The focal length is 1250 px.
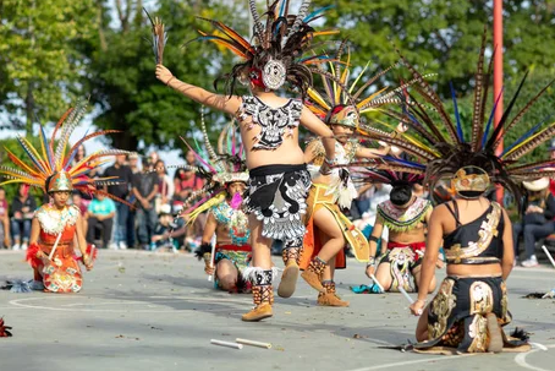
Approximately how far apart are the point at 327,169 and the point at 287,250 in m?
0.96

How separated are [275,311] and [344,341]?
2396 mm

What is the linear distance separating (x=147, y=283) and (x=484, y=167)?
24.9 feet

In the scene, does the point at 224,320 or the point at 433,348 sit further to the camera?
the point at 224,320

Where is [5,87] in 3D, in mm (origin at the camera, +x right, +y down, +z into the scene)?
(-8212, -2952, 37693)

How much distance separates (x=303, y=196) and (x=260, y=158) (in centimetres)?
48

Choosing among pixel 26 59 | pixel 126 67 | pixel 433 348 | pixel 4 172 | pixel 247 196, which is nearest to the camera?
pixel 433 348

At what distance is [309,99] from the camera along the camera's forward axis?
1278 centimetres

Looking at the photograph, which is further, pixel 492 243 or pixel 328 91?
pixel 328 91

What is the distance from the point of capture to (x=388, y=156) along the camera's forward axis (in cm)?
932

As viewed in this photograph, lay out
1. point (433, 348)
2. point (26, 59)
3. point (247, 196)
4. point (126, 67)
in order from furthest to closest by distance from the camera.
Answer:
point (126, 67) > point (26, 59) > point (247, 196) > point (433, 348)

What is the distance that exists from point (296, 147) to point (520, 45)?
31216mm

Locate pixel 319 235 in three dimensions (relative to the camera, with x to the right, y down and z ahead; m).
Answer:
(0.42, 0.50, 12.46)

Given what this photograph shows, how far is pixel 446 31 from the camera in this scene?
42788mm

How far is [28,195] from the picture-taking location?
2664 cm

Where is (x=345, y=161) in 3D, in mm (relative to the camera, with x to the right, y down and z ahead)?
(663, -239, 12209)

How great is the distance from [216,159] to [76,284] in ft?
6.85

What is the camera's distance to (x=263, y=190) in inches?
407

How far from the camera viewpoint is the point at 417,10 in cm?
4165

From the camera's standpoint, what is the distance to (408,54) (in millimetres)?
41148

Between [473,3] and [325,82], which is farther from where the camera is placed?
[473,3]

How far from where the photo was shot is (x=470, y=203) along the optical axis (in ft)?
27.6

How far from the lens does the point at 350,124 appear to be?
1158cm
